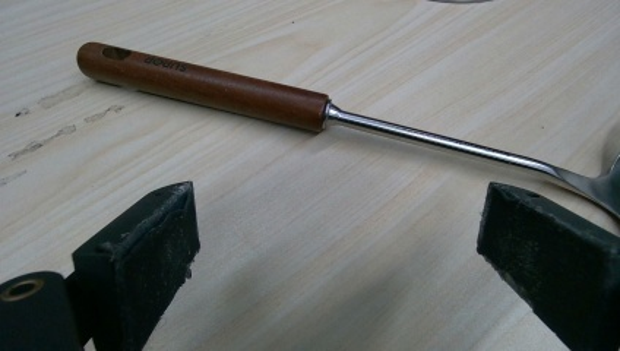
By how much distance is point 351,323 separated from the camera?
0.387 feet

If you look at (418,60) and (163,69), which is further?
(418,60)

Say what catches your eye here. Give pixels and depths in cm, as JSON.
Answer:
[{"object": "thin steel shaft", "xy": [439, 145], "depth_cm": 14.8}, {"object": "brown wooden handle", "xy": [203, 85], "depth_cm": 15.1}]

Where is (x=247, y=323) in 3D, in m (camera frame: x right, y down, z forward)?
(-0.023, 0.055, 0.117)

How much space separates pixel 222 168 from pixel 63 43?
0.443 feet

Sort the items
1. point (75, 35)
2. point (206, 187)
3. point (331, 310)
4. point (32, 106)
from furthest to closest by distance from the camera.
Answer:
point (75, 35) > point (32, 106) > point (206, 187) > point (331, 310)

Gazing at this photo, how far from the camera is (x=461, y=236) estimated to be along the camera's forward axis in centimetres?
13.5

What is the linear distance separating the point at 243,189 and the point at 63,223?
77 mm

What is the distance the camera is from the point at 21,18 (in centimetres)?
19.6

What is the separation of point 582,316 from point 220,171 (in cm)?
13.1

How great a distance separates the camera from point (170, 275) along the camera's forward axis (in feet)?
0.251

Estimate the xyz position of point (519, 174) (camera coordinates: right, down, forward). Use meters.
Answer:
(0.099, 0.000, 0.149)

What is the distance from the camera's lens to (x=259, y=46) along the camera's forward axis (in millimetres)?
187

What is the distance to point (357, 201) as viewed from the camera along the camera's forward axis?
141mm

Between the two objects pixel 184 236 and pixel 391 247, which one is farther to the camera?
pixel 391 247

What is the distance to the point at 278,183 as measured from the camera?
145 millimetres

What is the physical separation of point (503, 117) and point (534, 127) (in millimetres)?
16

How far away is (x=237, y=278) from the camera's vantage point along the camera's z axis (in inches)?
4.90
